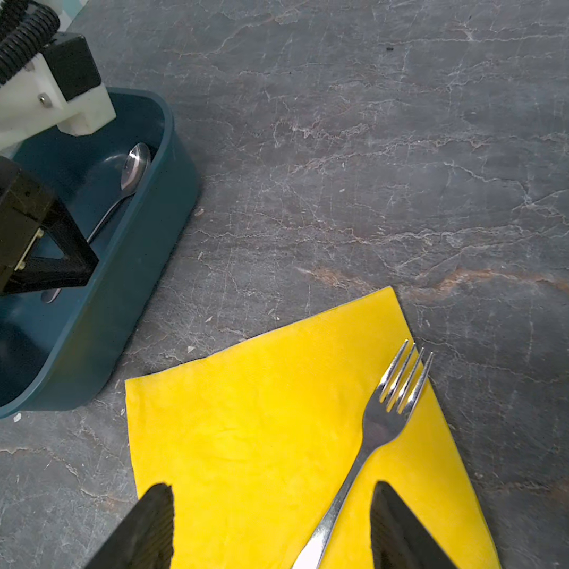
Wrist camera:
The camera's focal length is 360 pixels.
If a robot told to pick up whichever of the spoon @ (138, 158) or the fork @ (390, 406) is on the left grabbed the wrong one, which did it grab? the fork
Where, left or right, would the fork @ (390, 406) be in a top-bottom flipped copy of the picture? right
A scan reads the image's pixels row by row starting from the top. Which does it reach first, the fork @ (390, 406) or the spoon @ (138, 158)? the spoon
